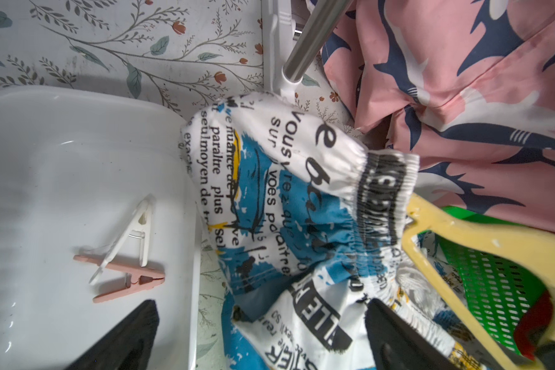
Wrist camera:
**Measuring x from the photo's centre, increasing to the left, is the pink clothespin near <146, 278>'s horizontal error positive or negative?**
positive

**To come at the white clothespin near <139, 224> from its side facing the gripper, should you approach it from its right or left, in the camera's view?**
right

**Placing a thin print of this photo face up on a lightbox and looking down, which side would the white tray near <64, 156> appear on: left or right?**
left

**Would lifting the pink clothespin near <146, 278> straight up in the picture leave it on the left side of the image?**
yes

